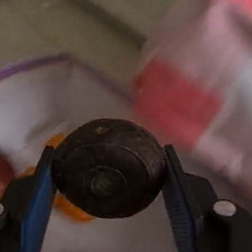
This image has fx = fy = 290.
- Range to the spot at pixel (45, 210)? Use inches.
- 4 inches or so.
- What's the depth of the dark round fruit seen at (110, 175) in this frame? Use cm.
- 11 centimeters.
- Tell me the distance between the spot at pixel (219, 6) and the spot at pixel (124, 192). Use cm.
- I'd say 12 centimeters.
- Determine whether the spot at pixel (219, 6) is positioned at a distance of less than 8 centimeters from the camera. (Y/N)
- N
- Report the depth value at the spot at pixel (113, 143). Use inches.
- It's about 4 inches away.
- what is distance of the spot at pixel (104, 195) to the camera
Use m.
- It's roughly 0.11 meters from the lens.
